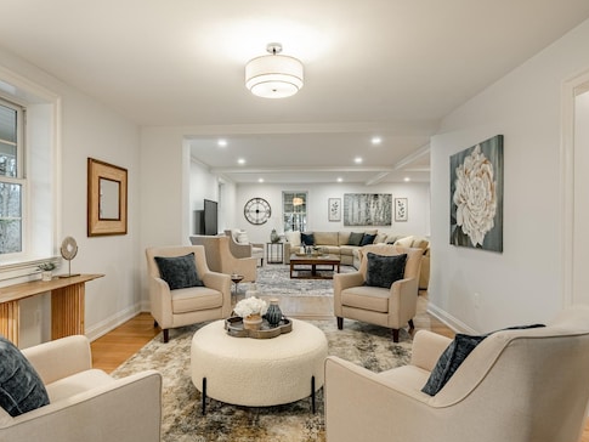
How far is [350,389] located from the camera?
4.75ft

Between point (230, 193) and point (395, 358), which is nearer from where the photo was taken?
point (395, 358)

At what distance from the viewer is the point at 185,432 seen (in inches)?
76.9

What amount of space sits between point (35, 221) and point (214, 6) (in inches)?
93.4

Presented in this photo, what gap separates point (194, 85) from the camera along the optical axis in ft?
10.8

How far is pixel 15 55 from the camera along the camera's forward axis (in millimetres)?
2646

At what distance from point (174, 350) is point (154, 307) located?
56 centimetres

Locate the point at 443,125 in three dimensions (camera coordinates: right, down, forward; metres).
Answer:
(1.76, -1.13, 4.51)

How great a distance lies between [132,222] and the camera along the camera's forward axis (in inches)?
178

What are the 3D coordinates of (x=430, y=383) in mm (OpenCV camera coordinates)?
(483, 581, 1334)

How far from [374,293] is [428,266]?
2.77 metres

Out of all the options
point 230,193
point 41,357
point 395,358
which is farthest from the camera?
point 230,193

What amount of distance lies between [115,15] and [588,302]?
3.46 meters

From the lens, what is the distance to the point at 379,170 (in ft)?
27.7

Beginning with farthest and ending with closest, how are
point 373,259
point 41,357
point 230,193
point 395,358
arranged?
1. point 230,193
2. point 373,259
3. point 395,358
4. point 41,357

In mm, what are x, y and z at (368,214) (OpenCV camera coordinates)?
(2143, -188, 10924)

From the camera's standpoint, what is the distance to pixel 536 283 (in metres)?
2.81

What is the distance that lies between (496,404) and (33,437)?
137 centimetres

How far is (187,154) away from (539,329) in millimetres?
4559

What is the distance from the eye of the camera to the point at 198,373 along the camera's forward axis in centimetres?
218

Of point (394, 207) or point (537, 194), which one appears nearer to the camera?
point (537, 194)

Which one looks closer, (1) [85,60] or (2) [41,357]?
(2) [41,357]

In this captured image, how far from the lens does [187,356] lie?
3088 millimetres
